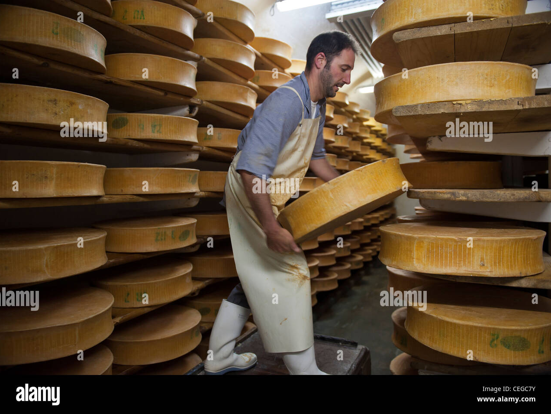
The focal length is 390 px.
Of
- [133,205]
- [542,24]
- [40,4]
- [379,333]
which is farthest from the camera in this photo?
[379,333]

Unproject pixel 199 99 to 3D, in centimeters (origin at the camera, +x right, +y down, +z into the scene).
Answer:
(-45, -64, 236)

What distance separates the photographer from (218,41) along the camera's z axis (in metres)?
2.46

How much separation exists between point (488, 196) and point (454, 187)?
33 cm

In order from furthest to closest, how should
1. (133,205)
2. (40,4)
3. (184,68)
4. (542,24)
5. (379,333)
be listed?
(379,333)
(133,205)
(184,68)
(40,4)
(542,24)

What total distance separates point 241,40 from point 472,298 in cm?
215

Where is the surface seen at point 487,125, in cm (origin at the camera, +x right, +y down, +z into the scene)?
(84, -32, 157)

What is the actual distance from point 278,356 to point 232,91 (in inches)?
63.6

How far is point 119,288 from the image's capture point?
1.94 m

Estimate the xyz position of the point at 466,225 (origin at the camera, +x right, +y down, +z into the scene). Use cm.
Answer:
(84, 8, 173)

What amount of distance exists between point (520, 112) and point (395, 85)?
0.45 metres

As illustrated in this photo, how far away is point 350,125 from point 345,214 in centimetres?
383

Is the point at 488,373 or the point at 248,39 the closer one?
the point at 488,373

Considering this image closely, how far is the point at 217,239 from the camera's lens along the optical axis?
282 cm

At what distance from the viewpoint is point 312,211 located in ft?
4.79

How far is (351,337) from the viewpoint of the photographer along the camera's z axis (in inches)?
131

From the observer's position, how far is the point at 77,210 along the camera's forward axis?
2.30 m

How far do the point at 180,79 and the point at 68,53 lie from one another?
24.2 inches

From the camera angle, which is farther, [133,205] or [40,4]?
[133,205]

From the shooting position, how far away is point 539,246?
146cm

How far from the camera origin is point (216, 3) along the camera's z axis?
244cm

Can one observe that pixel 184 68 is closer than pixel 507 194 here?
No

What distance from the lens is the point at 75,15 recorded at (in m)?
1.71
